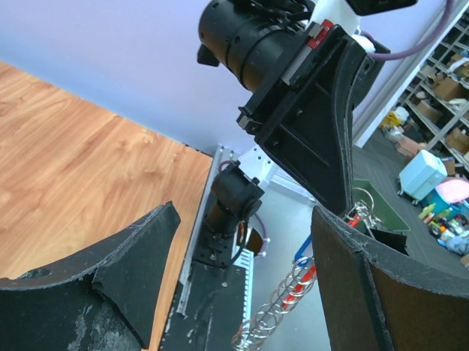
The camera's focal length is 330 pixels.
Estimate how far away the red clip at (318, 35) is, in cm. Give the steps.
Physical size ≈ 2.0 cm
Edges: (310, 47), (330, 21)
Size in the image = sqrt((330 - 310)^2 + (47 - 21)^2) = 33 px
Depth = focal length * physical size / size in the image = 330 * 2.0 / 33 = 20.0 cm
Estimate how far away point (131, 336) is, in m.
0.096
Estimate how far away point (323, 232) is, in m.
0.125
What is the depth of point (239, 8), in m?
0.278
